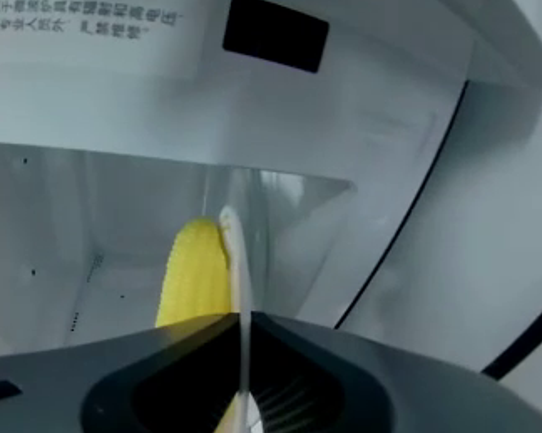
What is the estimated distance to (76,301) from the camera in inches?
11.08

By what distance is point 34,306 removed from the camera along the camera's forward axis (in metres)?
0.21

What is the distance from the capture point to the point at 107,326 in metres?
0.28

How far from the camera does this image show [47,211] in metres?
0.24

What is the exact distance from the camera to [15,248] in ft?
0.61

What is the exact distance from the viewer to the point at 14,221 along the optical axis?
0.593 feet
